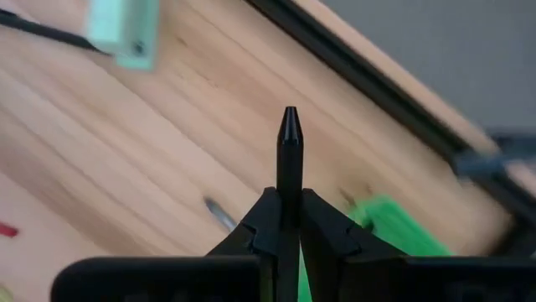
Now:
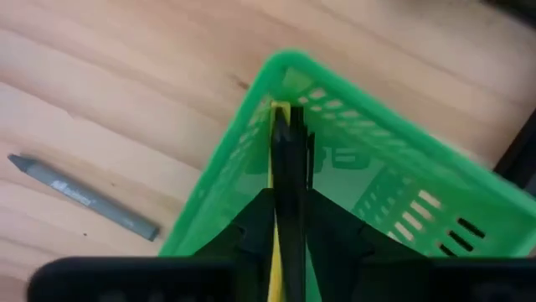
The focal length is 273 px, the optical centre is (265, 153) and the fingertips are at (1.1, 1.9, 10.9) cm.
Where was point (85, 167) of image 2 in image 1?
[233, 209]
